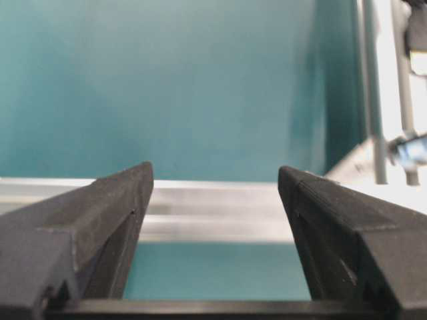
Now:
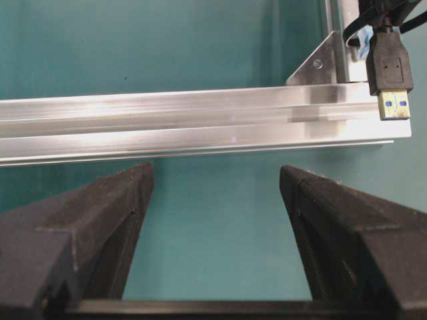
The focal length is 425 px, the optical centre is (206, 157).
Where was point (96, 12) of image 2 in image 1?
[150, 101]
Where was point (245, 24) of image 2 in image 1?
[287, 121]
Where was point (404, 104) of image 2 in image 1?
out of view
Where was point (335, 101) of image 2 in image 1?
hidden
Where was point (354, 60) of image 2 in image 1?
[393, 164]
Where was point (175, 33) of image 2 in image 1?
[221, 125]
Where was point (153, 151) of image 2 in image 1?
[198, 239]
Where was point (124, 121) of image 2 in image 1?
[173, 209]
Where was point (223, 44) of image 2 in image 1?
[265, 138]
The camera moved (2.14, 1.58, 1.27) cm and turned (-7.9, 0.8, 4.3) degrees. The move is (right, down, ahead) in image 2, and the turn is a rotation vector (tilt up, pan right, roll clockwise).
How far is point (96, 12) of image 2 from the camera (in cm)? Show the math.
Match in image 1: (150, 101)
Lens distortion: small
With the camera's turn undone = (150, 101) rotated by (7.9, -0.8, -4.3) degrees = (136, 45)
Shift in x = 136 − 96 = 40 px
Pixels from centre = 136 − 206 = -70 px
Depth = (focal length × move right − pixels from centre × move ahead) / shift = (425 × 2.14 − (-70) × 1.27) / 40 = (909.5 − (-88.9)) / 40 = 998.4 / 40 = 25.0 cm
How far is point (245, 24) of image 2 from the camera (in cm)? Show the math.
Match in image 1: (287, 121)
Lens distortion: small
With the camera's turn undone = (287, 121) rotated by (7.9, -0.8, -4.3) degrees = (277, 55)
Shift in x = 277 − 245 = 32 px
Pixels from centre = 277 − 206 = 71 px
Depth = (focal length × move right − pixels from centre × move ahead) / shift = (425 × 2.14 − 71 × 1.27) / 32 = (909.5 − 90.17) / 32 = 819.33 / 32 = 25.6 cm
